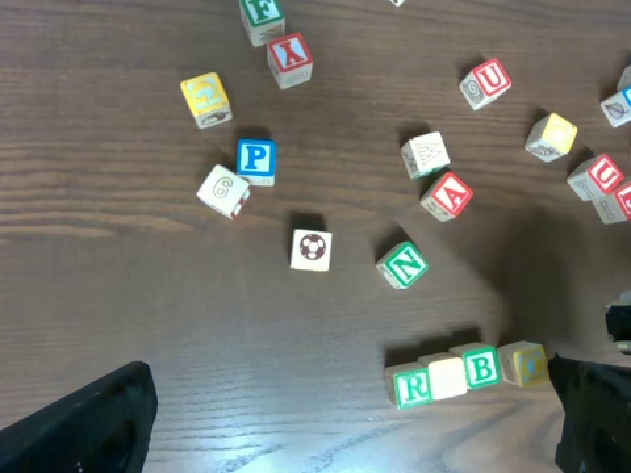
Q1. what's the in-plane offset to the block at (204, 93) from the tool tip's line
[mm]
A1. left: 122 / up: 25

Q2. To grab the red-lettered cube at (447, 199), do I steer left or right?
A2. right

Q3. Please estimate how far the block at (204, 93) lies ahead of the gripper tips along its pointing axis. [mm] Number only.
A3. 284

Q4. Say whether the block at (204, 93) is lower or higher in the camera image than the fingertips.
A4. higher

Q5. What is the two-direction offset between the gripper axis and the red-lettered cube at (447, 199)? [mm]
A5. right: 77 / down: 60

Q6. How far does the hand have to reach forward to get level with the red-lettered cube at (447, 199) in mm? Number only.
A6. 273

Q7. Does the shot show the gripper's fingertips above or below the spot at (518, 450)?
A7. above

